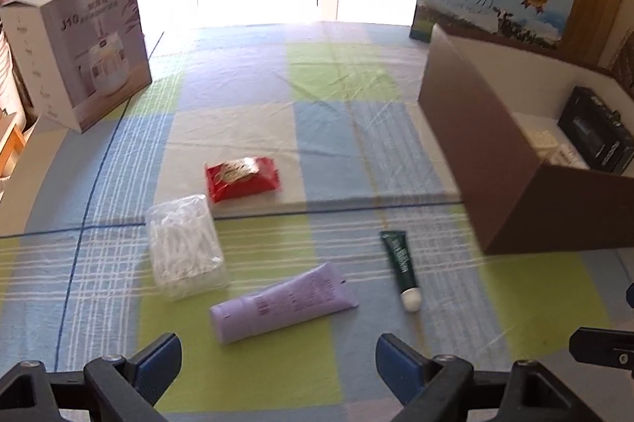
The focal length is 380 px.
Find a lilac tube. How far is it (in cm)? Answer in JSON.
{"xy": [284, 303], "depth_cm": 27.0}
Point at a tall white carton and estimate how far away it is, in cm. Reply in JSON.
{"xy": [77, 45], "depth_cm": 33.9}
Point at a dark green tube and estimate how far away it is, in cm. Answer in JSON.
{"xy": [400, 263], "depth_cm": 30.7}
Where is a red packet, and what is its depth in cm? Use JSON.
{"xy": [242, 178], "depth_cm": 33.6}
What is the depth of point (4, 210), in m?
0.349
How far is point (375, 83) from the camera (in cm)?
48.0
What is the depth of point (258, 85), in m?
0.471
